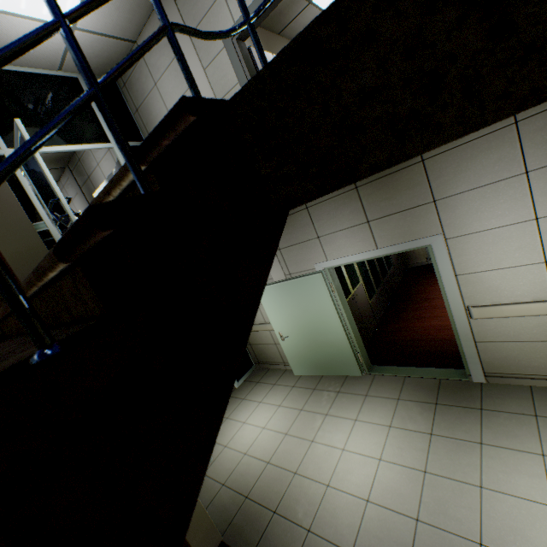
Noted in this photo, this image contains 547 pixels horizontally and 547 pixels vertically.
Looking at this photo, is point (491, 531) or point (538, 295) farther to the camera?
point (538, 295)

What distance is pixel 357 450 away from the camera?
3568 mm

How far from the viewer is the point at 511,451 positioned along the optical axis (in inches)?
112

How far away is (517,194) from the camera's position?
2.80 metres

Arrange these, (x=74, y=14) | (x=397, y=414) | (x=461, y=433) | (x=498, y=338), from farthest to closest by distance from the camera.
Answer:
(x=397, y=414) → (x=498, y=338) → (x=461, y=433) → (x=74, y=14)

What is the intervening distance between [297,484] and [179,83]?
6.26 metres

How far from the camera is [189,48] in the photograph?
418cm

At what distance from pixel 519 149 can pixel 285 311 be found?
12.5 feet

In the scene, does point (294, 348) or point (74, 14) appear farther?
point (294, 348)

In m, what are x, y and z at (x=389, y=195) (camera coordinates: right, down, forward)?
(1.47, -0.99, 3.48)

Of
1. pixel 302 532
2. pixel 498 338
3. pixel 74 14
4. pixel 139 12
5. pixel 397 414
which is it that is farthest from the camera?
pixel 139 12

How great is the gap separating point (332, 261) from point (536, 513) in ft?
10.7

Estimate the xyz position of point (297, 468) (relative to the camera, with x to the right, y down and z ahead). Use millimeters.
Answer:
(328, 2626, 3678)

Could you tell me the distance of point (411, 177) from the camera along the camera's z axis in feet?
10.7

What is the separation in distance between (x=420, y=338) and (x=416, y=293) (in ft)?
6.62

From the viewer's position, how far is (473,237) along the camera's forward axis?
3.16m

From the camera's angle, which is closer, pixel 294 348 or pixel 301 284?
pixel 301 284

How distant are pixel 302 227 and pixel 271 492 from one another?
3.69 metres

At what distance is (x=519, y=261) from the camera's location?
301 cm

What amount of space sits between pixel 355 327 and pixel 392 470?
210 centimetres

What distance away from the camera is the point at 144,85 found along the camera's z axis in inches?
198

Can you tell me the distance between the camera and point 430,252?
137 inches

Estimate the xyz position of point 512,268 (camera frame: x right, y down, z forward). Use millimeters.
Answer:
(2685, -53, 3074)
